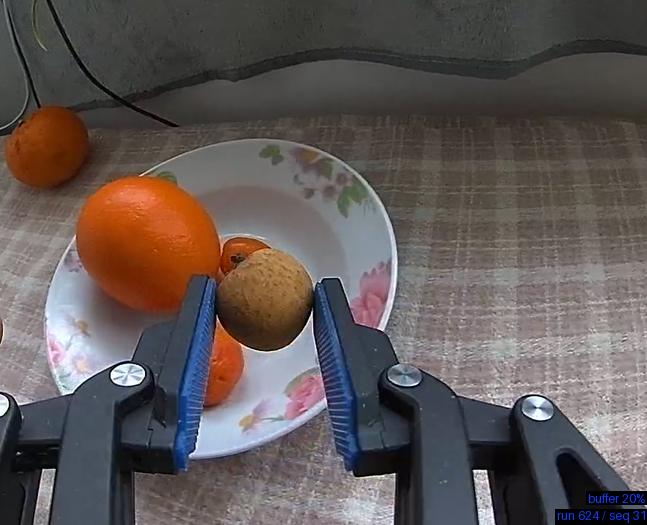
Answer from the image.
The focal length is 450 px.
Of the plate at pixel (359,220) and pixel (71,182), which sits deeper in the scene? pixel (71,182)
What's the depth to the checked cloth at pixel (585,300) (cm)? about 19.5 cm
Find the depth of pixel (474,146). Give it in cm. about 26.6 cm
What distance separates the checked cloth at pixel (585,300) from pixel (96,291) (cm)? about 25.2 cm
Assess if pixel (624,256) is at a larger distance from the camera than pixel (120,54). nope
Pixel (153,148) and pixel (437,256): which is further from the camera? pixel (153,148)
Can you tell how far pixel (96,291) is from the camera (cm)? about 22.2 cm
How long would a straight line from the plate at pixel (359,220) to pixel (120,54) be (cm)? about 24.8 cm
